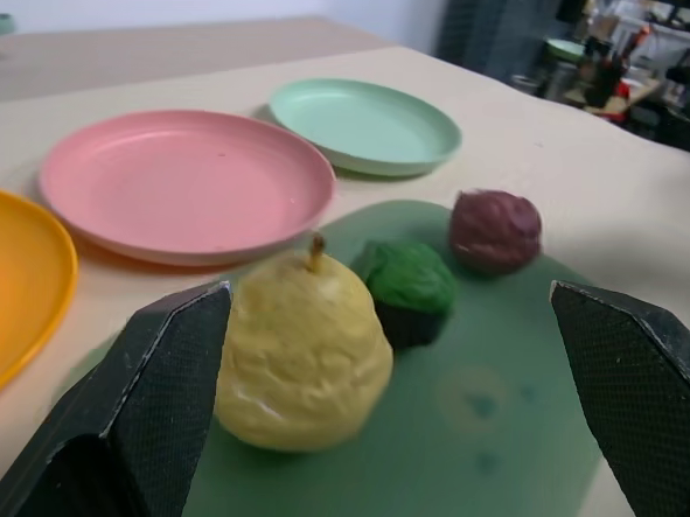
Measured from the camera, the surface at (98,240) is 256 mm away.
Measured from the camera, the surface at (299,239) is 307 mm away.
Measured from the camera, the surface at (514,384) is 241 mm away.
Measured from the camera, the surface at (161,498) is 66 mm away.
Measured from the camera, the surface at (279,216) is 330 mm away.
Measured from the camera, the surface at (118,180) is 327 mm away.
